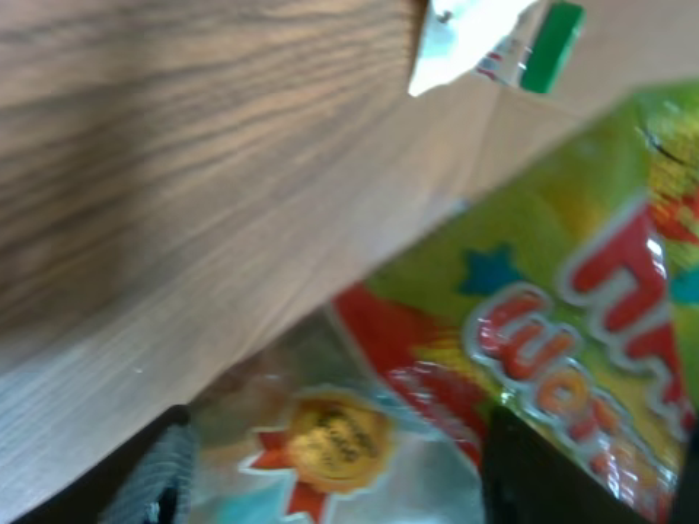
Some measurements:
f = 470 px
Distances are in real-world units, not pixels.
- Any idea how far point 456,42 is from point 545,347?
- 0.258 m
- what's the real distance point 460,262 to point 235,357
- 0.183 m
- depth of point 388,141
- 0.344 m
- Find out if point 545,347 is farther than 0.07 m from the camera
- Yes
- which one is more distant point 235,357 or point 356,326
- Point 235,357
